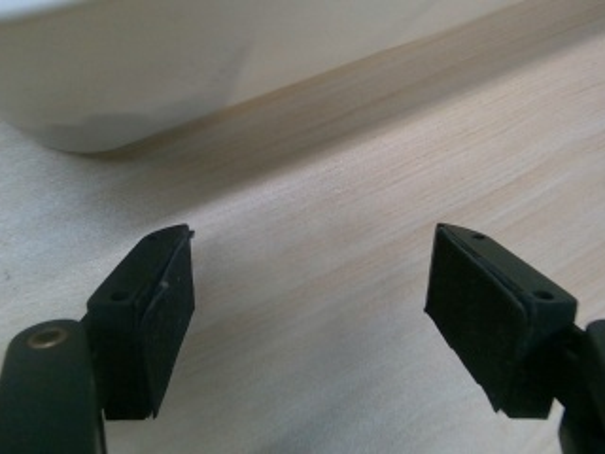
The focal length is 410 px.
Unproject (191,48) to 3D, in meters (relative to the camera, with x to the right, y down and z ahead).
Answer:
(-0.019, -0.031, 0.070)

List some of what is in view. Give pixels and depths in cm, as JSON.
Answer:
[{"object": "compartment tray", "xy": [127, 65], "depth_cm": 6.4}]

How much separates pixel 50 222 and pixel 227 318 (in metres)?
0.06

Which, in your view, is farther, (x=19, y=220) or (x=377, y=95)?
(x=377, y=95)

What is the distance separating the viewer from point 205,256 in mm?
119

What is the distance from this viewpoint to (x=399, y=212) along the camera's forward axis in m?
0.14

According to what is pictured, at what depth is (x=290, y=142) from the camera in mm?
131

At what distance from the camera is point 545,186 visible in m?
0.16

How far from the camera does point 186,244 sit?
9.3 cm

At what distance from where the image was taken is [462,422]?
0.465ft

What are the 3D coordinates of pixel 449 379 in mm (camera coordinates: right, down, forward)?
(49, 51, 142)

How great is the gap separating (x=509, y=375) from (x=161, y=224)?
0.301 ft

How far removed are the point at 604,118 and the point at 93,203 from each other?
19.6cm

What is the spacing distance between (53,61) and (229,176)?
7.2 centimetres

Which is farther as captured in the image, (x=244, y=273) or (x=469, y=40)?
(x=469, y=40)

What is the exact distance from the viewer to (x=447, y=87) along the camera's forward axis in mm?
152

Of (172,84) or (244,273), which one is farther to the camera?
(244,273)

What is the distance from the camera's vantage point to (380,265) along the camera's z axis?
0.450 feet
